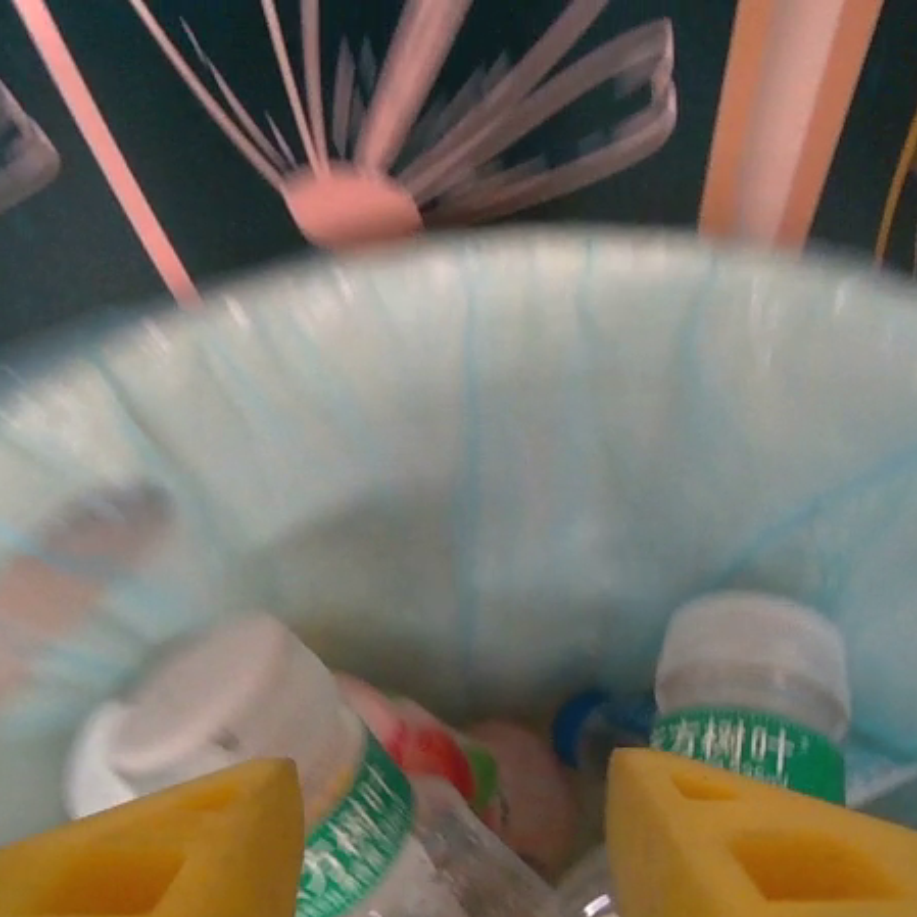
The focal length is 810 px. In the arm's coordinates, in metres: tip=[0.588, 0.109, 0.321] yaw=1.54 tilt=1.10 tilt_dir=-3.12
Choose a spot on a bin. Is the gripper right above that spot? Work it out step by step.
Bin: pixel (472, 454)
Spot straight below the gripper: (495, 913)
Error right in the picture: about 0.001 m
Error up in the picture: about 0.095 m
Picture right, in the arm's axes = (cos(yaw), sin(yaw)) = (cos(1.54), sin(1.54)) = (0.031, 1.000)
Picture up, in the arm's axes = (-sin(yaw), cos(yaw)) = (-1.000, 0.031)
Move = error right * picture right + error up * picture up = 0.001 * (0.031, 1.000) + 0.095 * (-1.000, 0.031) = (-0.095, 0.004) m
New position = tip + move = (0.588, 0.109) + (-0.095, 0.004) = (0.493, 0.113) m
Distance to move = sqrt((-0.095)^2 + 0.004^2) = 0.095 m
Lined up (within 0.02 m)? 0.095 >= 0.02, so no
